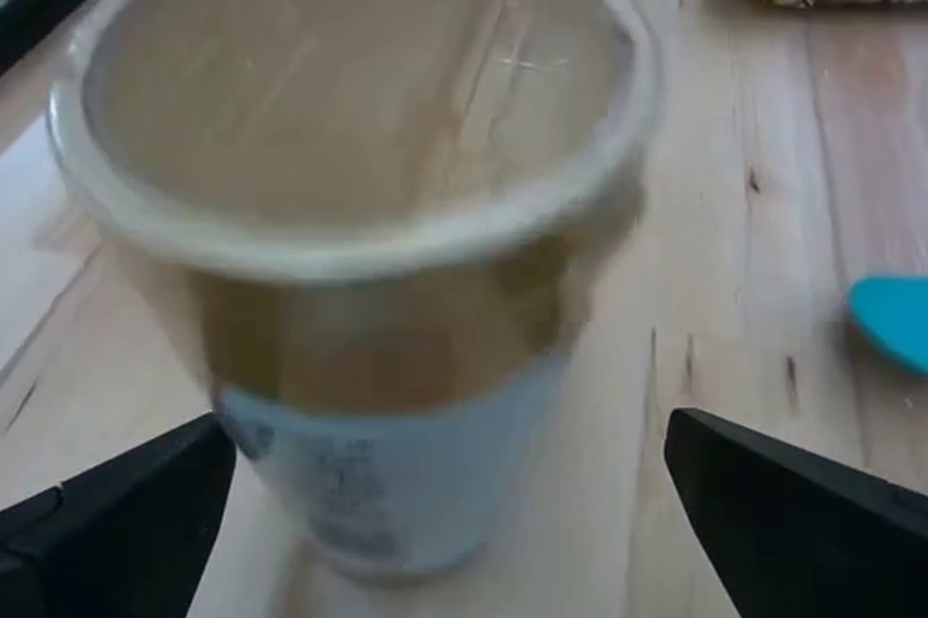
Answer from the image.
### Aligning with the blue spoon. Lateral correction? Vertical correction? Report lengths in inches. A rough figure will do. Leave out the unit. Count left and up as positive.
-5, 0

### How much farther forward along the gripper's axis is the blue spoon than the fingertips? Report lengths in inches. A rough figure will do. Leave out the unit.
2

